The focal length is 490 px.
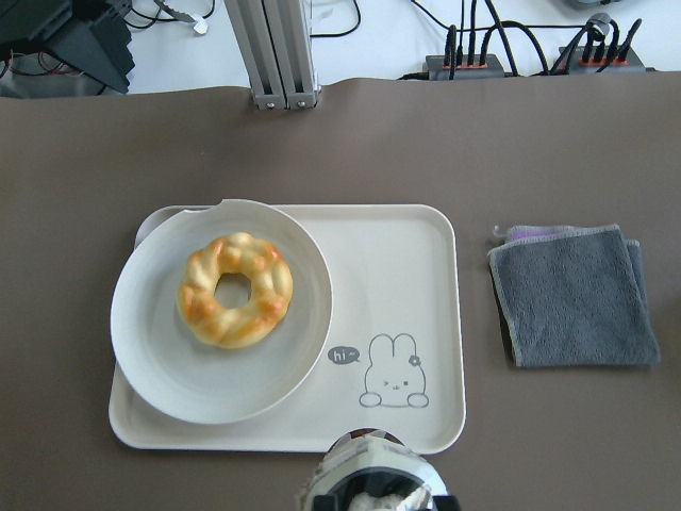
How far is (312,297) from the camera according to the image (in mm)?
452

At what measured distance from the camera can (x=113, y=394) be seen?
1.424ft

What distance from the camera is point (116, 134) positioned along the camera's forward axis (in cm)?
52.9

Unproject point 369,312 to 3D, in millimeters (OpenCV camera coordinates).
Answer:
(26, 54, 452)

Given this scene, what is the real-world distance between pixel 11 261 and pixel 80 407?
16.8 cm

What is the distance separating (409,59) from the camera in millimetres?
669

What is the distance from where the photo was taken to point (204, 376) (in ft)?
1.44

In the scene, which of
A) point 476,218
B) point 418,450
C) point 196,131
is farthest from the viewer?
point 196,131

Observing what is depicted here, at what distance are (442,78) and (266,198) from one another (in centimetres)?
28.6

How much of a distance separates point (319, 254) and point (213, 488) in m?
0.22

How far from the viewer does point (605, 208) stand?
47.5cm

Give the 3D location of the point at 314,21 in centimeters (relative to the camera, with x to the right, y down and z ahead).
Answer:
(-3.9, -33.0, 70.0)

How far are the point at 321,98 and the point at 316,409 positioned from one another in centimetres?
31.9

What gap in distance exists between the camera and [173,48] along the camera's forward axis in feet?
2.28

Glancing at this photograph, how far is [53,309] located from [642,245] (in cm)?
56.1

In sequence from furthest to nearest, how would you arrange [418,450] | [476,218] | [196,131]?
[196,131] → [476,218] → [418,450]

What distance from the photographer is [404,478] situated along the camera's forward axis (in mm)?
181

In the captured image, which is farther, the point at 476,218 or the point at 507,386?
the point at 476,218

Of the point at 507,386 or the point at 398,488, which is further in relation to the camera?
the point at 507,386

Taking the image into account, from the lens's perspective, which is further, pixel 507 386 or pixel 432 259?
pixel 432 259

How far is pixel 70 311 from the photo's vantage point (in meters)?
0.47

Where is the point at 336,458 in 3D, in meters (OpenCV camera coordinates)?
(-0.002, 0.083, 0.200)

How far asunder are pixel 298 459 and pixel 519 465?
18.4 centimetres
